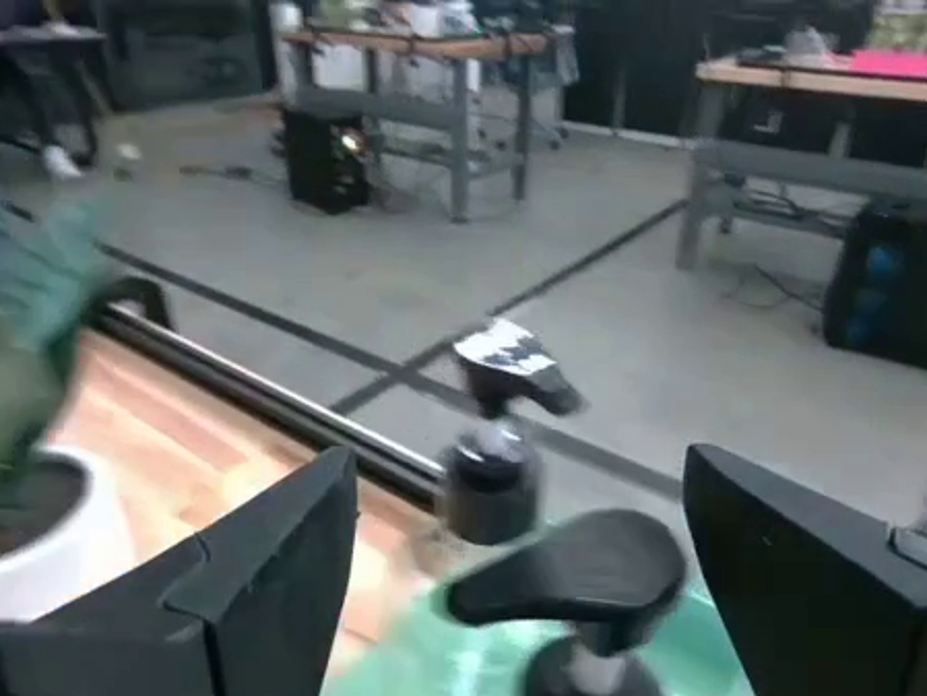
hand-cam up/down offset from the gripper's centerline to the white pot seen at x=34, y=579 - 13.4 cm down
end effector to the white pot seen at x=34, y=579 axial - 14.5 cm
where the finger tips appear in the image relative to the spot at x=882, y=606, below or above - above
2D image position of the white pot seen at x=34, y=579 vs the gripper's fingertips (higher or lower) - lower
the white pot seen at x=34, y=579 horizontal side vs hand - left
